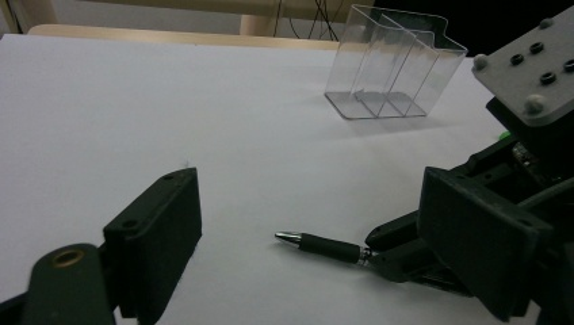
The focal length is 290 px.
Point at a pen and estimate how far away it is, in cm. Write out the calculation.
Location: (349, 253)
Edges: (275, 234), (369, 258)
Size in the image = √((369 − 275)² + (258 − 234)²) = 97 px
True size ≈ 6.2 cm
Distance from the camera = focal length × true size / size in the image = 290 × 6.2 / 97 = 18.5 cm
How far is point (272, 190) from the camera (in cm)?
22.4
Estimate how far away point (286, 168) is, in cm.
24.6
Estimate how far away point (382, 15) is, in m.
0.31
